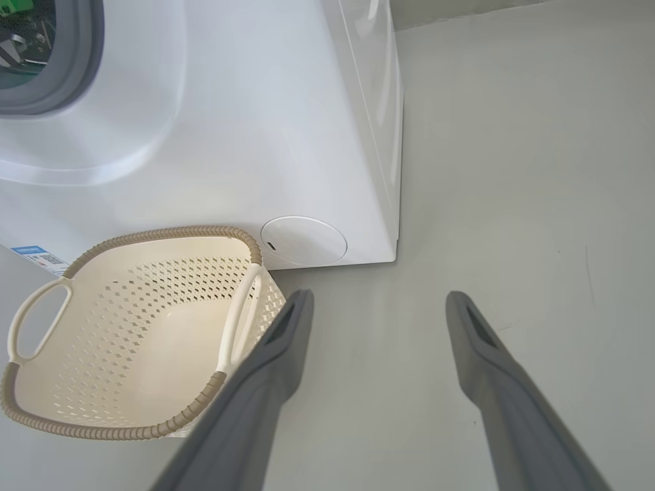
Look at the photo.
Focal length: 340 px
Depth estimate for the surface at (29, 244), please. 51.6 centimeters from the camera.
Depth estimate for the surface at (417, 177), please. 51.8 centimeters from the camera.
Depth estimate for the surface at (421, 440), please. 31.2 centimeters from the camera.
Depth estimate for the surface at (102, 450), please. 43.2 centimeters from the camera.
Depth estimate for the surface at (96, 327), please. 45.9 centimeters from the camera.
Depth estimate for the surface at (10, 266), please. 74.8 centimeters from the camera.
